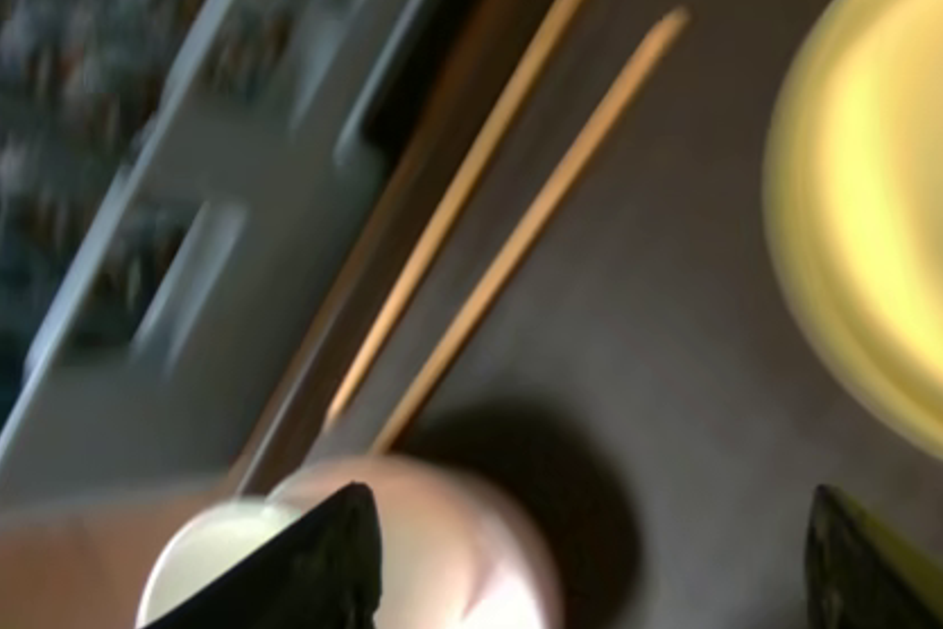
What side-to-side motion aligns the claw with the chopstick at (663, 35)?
0.027 metres to the right.
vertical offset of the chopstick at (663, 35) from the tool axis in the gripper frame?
It's 0.042 metres up in the gripper's frame.
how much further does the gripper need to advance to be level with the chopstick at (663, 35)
It's 0.204 metres.
